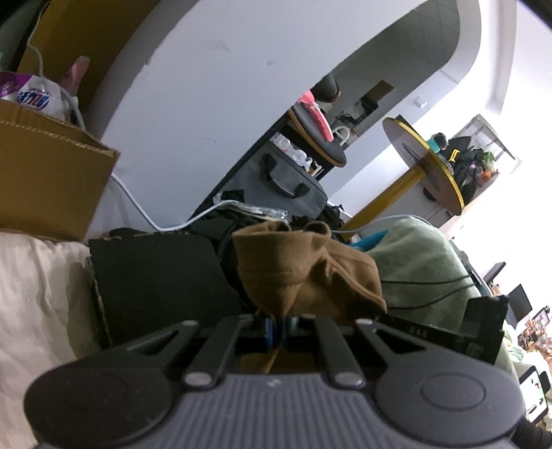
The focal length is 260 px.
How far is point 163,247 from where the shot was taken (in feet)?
1.219

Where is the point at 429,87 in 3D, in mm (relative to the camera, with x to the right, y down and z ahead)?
(1257, -1278, 1500)

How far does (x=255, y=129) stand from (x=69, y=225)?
361 millimetres

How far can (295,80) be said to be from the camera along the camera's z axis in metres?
0.348

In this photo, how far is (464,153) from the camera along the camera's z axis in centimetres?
189.2

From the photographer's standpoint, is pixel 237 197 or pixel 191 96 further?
pixel 237 197

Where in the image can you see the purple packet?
[35,98]

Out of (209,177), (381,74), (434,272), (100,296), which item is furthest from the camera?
(381,74)

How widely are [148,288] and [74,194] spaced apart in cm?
18.8

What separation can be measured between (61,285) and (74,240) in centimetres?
10.5

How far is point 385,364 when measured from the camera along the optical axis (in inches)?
2.53

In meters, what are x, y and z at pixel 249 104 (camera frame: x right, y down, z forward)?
(-0.040, -0.220, 0.356)

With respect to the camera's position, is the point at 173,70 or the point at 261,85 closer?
the point at 173,70

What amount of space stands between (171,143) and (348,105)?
3.158m

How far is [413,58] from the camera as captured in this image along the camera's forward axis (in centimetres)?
215.8

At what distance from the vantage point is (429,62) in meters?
2.035

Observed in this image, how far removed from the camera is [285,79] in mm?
340

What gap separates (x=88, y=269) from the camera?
0.328 meters
